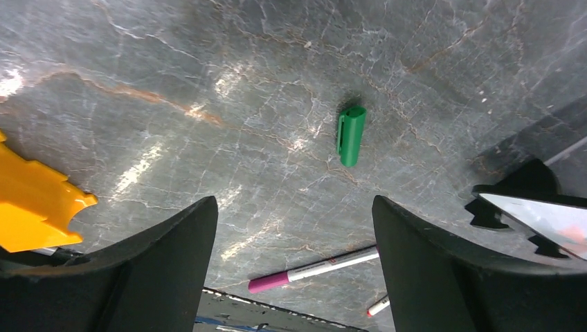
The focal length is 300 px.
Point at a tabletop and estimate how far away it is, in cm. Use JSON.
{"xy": [208, 84], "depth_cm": 15.1}
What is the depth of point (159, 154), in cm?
17.6
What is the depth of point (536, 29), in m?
0.16
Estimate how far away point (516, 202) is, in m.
0.20
